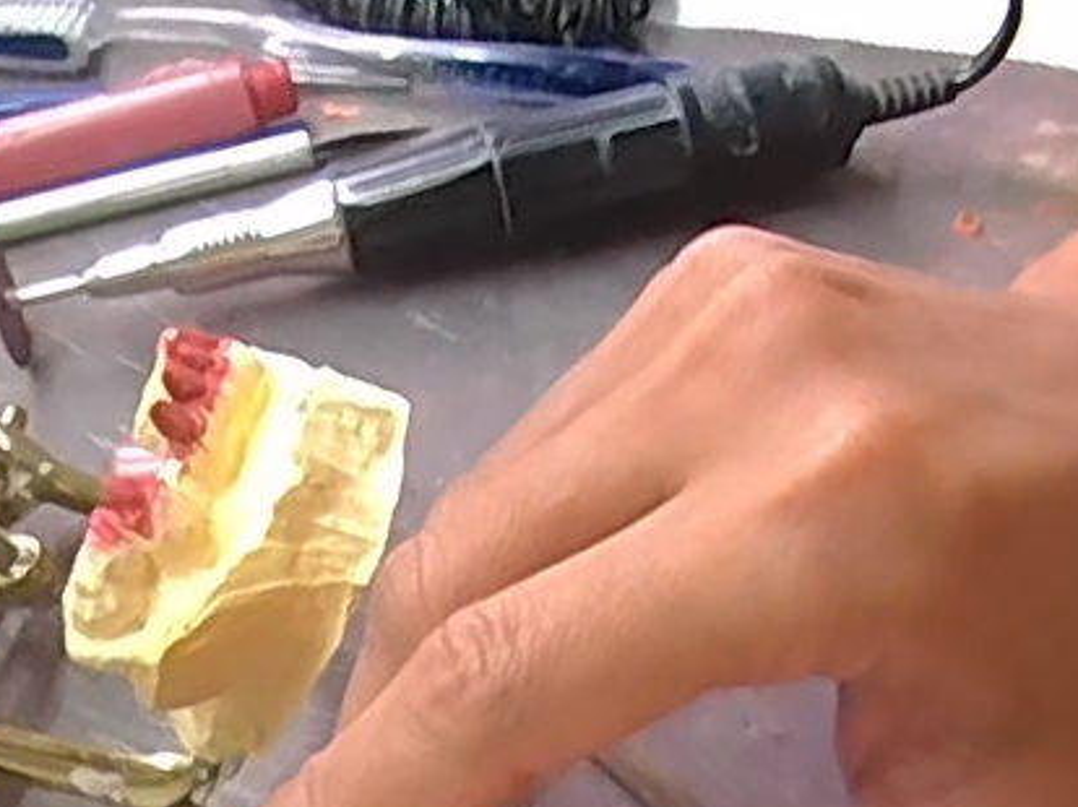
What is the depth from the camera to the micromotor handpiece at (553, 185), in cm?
31.1
